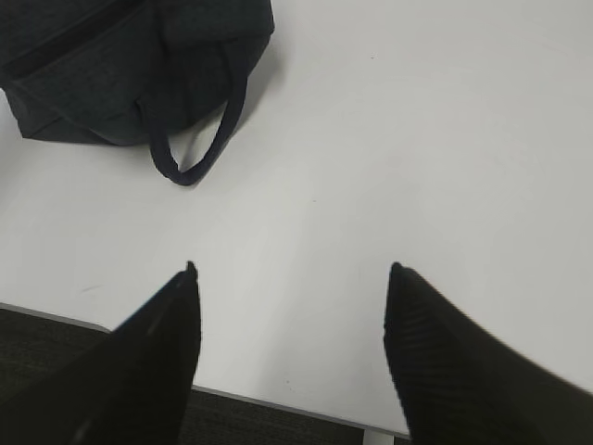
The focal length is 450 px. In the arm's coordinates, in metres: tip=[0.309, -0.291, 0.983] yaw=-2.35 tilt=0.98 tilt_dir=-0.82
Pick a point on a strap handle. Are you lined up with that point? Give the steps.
Strap handle: at (233, 50)
Going straight down, the gripper lands at: (267, 416)
Gap right in the picture ≈ -0.036 m
Gap up in the picture ≈ 0.276 m
Picture right, in the arm's axes = (cos(yaw), sin(yaw)) = (cos(-2.35), sin(-2.35)) = (-0.703, -0.711)
Picture up, in the arm's axes = (-sin(yaw), cos(yaw)) = (0.711, -0.703)
Move = gap right × picture right + gap up × picture up = -0.036 × (-0.703, -0.711) + 0.276 × (0.711, -0.703) = (0.222, -0.168) m
Target = tip + move = (0.309, -0.291) + (0.222, -0.168) = (0.531, -0.459) m
Length of the move = √(0.222² + (-0.168)²) = 0.278 m
Lined up (within 0.02 m)? 0.278 ≥ 0.02, so no
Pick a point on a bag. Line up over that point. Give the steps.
Bag: at (97, 71)
Going straight down, the gripper lands at: (267, 416)
Gap right in the picture ≈ -0.125 m
Gap up in the picture ≈ 0.206 m
Picture right, in the arm's axes = (cos(yaw), sin(yaw)) = (cos(-2.35), sin(-2.35)) = (-0.703, -0.711)
Picture up, in the arm's axes = (-sin(yaw), cos(yaw)) = (0.711, -0.703)
Move = gap right × picture right + gap up × picture up = -0.125 × (-0.703, -0.711) + 0.206 × (0.711, -0.703) = (0.234, -0.056) m
Target = tip + move = (0.309, -0.291) + (0.234, -0.056) = (0.543, -0.347) m
Length of the move = √(0.234² + (-0.056)²) = 0.241 m
Lined up before moving (within 0.02 m)? 0.241 ≥ 0.02, so no
